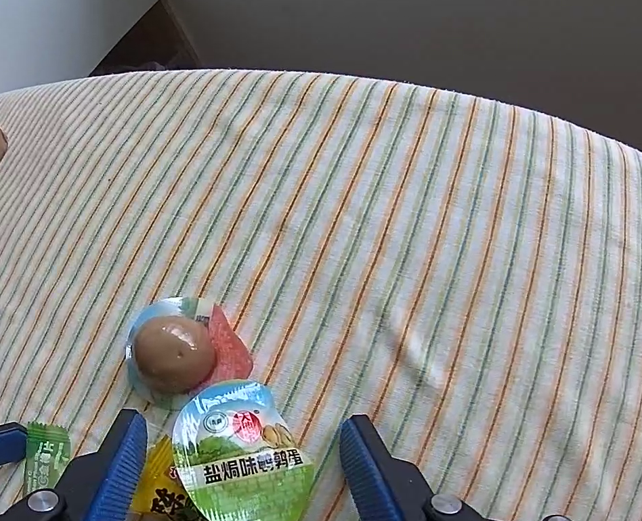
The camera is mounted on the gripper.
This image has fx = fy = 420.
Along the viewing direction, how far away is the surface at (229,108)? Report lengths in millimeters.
185 mm
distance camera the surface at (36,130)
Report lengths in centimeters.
21.9 cm
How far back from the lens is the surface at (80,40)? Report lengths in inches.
17.6 in
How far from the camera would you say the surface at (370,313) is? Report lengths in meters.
0.130 m
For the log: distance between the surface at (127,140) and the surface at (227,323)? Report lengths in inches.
4.8 in
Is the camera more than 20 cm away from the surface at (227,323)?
no
